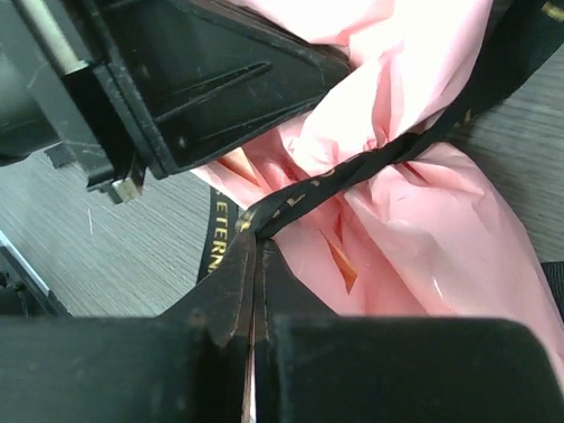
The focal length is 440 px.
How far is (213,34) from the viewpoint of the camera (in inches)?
5.42

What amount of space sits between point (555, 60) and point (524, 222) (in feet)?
0.20

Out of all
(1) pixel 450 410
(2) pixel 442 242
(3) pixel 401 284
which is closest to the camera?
(1) pixel 450 410

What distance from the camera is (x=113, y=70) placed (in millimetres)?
133

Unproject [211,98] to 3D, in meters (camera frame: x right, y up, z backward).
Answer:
(-0.025, 0.040, -0.152)

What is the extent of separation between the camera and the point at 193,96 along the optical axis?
0.489 feet

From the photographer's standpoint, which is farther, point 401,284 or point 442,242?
point 401,284

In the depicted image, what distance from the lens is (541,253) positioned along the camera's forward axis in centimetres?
17.1

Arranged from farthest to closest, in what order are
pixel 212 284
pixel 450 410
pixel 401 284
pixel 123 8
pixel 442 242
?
1. pixel 401 284
2. pixel 442 242
3. pixel 123 8
4. pixel 212 284
5. pixel 450 410

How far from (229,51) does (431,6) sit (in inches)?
2.56

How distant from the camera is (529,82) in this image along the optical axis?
0.17 meters

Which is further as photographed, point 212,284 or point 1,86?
point 1,86

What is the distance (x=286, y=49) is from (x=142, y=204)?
8.80 inches

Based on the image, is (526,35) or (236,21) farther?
(526,35)

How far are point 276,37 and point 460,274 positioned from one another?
0.339 feet

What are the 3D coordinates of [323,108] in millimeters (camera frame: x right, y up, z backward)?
(14, 36, -151)

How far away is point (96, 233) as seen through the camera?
0.38 m

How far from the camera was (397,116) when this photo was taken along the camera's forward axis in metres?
0.15

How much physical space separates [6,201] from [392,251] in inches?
19.80

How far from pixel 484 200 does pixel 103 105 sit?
136 mm

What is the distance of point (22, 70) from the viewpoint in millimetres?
118

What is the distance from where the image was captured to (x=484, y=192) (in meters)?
0.16

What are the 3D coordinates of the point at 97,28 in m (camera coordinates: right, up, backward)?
(-0.055, 0.054, -0.125)
